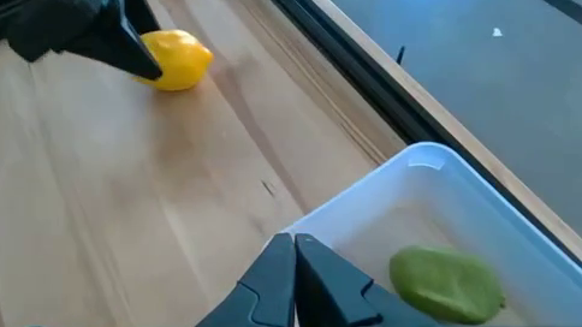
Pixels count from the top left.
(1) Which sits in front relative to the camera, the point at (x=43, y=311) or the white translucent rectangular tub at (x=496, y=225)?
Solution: the white translucent rectangular tub at (x=496, y=225)
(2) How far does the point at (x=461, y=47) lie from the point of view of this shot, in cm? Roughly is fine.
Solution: about 149 cm
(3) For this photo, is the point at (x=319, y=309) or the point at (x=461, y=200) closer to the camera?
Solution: the point at (x=319, y=309)
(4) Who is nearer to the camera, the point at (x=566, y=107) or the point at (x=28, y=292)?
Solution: the point at (x=28, y=292)
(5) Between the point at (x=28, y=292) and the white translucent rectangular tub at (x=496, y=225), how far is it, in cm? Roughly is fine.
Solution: about 31 cm
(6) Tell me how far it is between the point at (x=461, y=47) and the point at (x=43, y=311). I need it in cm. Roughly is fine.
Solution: about 156 cm
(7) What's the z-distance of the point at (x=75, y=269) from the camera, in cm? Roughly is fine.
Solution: about 27 cm
